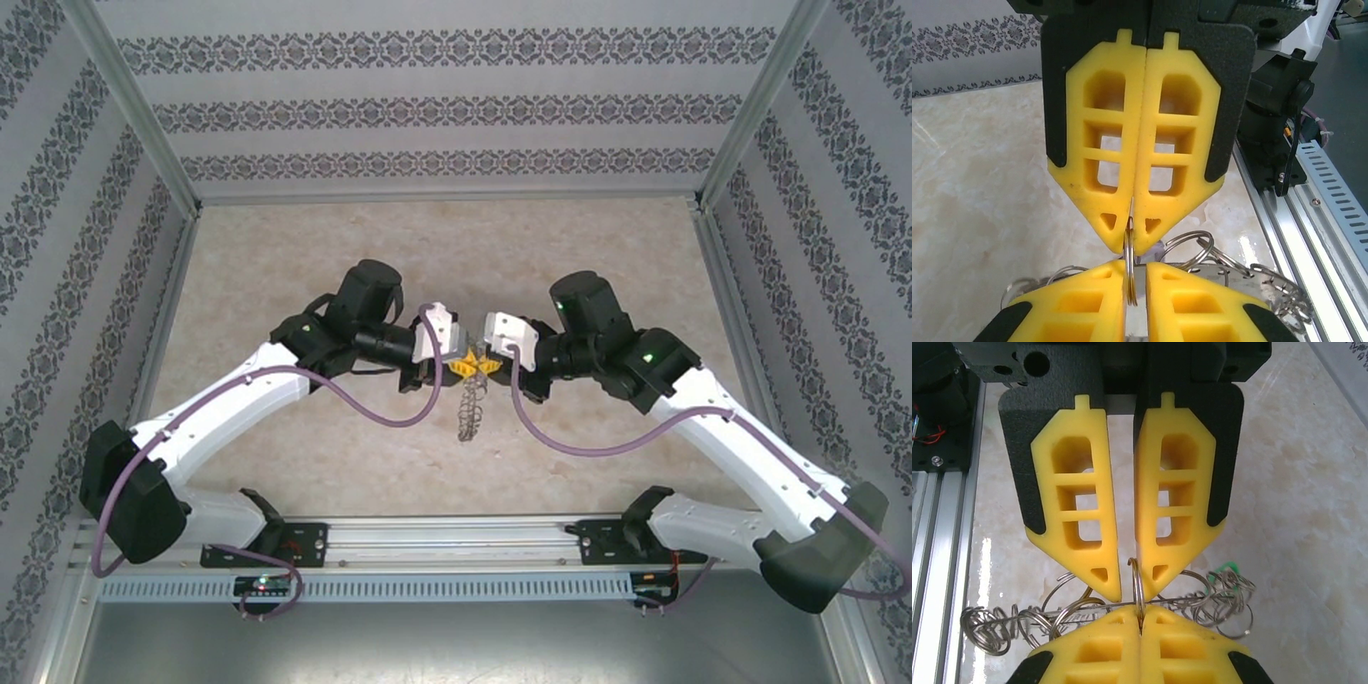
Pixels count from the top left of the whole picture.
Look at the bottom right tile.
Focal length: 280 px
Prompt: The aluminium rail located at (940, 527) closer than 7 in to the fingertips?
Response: no

